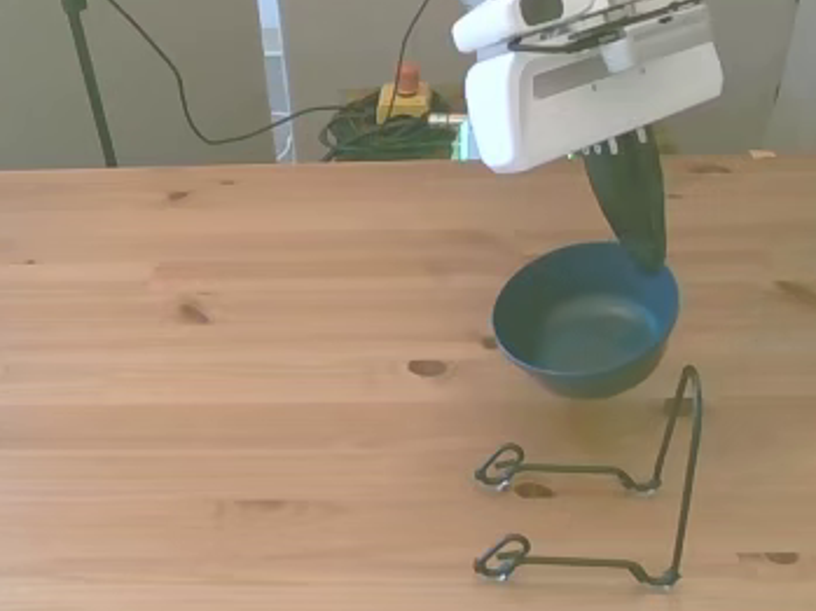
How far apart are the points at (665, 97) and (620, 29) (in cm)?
6.5
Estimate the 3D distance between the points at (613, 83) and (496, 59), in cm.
9.2
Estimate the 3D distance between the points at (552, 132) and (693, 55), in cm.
13.7
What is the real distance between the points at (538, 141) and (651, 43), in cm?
12.1
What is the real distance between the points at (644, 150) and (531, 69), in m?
0.109
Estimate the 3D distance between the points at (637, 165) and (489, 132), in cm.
11.5
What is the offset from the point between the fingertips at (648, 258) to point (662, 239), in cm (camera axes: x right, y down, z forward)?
0.7, -1.3, -0.8
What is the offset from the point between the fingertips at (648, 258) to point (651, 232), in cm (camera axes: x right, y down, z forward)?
-0.1, -1.8, -0.9
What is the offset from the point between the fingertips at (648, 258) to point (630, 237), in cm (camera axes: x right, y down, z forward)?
-1.6, -1.5, -0.9
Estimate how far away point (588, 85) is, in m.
0.598
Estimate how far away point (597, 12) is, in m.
0.577
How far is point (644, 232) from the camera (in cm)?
62.6
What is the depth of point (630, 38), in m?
0.618
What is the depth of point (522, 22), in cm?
55.8
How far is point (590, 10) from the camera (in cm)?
57.4
